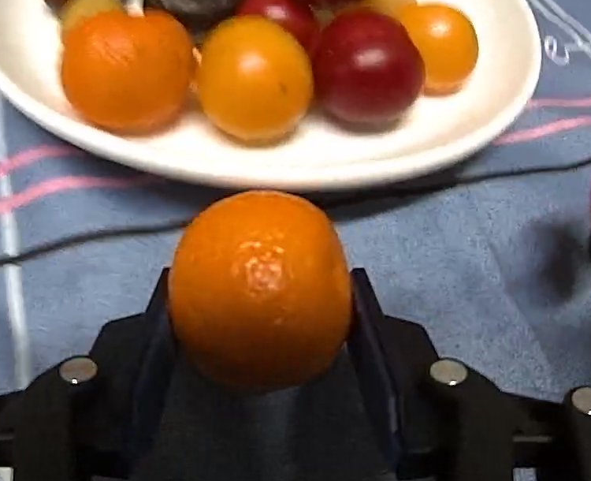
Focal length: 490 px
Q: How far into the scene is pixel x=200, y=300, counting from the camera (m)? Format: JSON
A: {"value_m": 0.095}
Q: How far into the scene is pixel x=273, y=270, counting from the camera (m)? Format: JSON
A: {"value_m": 0.094}
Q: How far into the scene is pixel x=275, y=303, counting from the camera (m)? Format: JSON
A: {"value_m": 0.093}
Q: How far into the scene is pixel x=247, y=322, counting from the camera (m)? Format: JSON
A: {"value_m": 0.093}
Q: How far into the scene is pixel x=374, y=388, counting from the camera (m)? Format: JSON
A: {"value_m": 0.091}
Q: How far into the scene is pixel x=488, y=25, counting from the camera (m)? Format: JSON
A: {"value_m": 0.201}
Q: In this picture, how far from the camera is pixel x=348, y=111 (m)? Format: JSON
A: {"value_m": 0.153}
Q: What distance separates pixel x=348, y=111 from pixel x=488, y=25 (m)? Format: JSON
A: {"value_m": 0.107}
